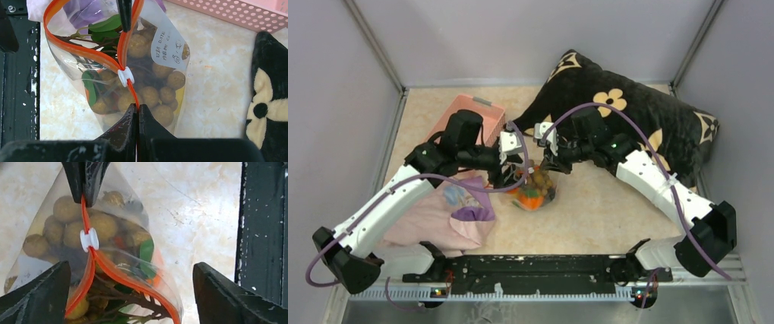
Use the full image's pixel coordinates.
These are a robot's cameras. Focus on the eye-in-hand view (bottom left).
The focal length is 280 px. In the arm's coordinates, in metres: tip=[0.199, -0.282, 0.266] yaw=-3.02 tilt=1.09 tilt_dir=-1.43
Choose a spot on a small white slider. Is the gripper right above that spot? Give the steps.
Small white slider: pixel (87, 240)
Going straight down, the gripper lands at: (142, 286)
Gap right in the picture ≈ -0.031 m
Gap up in the picture ≈ 0.022 m
Picture right, in the arm's axes = (cos(yaw), sin(yaw)) = (cos(-3.02), sin(-3.02)) = (-0.993, -0.121)
Picture up, in the arm's axes = (-sin(yaw), cos(yaw)) = (0.121, -0.993)
Move = gap right × picture right + gap up × picture up = -0.031 × (-0.993, -0.121) + 0.022 × (0.121, -0.993) = (0.033, -0.018) m
Target = tip + move = (0.199, -0.282) + (0.033, -0.018) = (0.232, -0.300) m
Distance to move = √(0.033² + (-0.018)²) = 0.038 m
Lined up (within 0.02 m)? 0.038 ≥ 0.02, so no
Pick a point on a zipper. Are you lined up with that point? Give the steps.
Zipper: pixel (85, 213)
Going straight down, the gripper lands at: (142, 286)
Gap right in the picture ≈ -0.033 m
Gap up in the picture ≈ 0.040 m
Picture right, in the arm's axes = (cos(yaw), sin(yaw)) = (cos(-3.02), sin(-3.02)) = (-0.993, -0.121)
Picture up, in the arm's axes = (-sin(yaw), cos(yaw)) = (0.121, -0.993)
Move = gap right × picture right + gap up × picture up = -0.033 × (-0.993, -0.121) + 0.040 × (0.121, -0.993) = (0.038, -0.036) m
Target = tip + move = (0.199, -0.282) + (0.038, -0.036) = (0.237, -0.318) m
Distance to move = √(0.038² + (-0.036)²) = 0.052 m
Lined up (within 0.02 m)? 0.052 ≥ 0.02, so no
